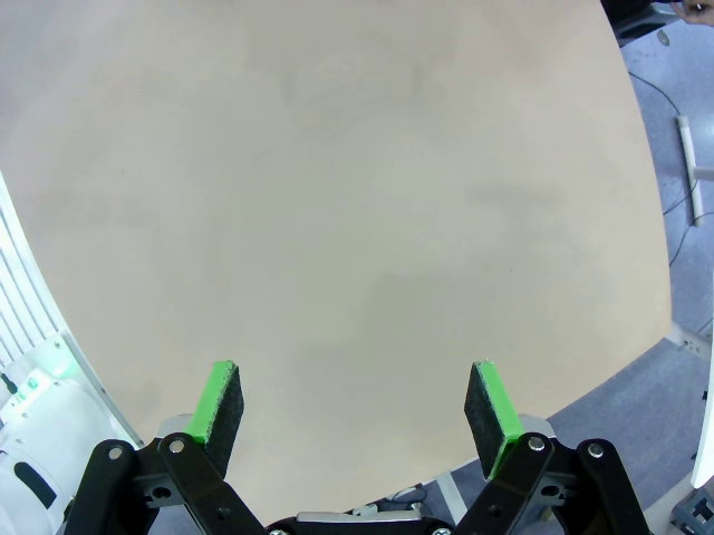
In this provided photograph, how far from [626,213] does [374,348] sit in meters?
0.292

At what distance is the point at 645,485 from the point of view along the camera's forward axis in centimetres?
179.2

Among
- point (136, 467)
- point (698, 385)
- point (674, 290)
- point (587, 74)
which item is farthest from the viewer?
point (698, 385)

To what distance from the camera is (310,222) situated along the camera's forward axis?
30.8cm

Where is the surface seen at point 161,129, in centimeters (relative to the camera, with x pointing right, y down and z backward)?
(-15.4, -11.4, -27.3)

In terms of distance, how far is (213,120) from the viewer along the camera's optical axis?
0.278m

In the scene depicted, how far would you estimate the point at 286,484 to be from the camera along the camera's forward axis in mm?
366

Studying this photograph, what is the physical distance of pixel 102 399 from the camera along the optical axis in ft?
1.483

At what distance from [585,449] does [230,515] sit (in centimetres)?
8.4

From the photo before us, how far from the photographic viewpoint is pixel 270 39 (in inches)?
10.56

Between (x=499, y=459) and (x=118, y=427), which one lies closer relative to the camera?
(x=499, y=459)

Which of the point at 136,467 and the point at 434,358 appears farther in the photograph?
the point at 434,358

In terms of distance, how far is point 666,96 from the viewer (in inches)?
48.21

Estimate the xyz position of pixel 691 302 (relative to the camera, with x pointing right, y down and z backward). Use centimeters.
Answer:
(162.0, 13.0, -148.6)

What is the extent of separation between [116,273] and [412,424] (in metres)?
0.301

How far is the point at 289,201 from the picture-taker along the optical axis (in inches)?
11.89

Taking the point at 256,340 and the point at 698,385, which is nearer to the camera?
the point at 256,340

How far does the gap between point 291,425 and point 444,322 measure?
16.7cm

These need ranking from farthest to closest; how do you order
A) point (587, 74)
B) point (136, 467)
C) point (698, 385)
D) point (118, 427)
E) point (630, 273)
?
point (698, 385)
point (118, 427)
point (630, 273)
point (587, 74)
point (136, 467)

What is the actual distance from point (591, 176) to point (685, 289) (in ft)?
5.722

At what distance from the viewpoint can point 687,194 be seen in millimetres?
1347

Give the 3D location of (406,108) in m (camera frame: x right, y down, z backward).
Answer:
(0.037, -0.132, -0.297)

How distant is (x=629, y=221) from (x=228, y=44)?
1.351 ft
